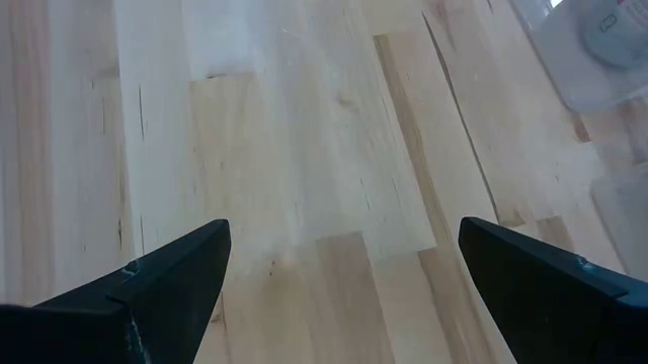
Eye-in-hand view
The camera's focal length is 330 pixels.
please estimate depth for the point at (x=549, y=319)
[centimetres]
7.2 centimetres
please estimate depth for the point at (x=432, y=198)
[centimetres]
21.1 centimetres
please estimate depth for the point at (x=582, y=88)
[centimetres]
23.9 centimetres
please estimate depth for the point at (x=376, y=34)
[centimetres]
24.0 centimetres
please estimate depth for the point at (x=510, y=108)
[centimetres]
23.1 centimetres
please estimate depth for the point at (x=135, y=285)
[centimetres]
6.4 centimetres
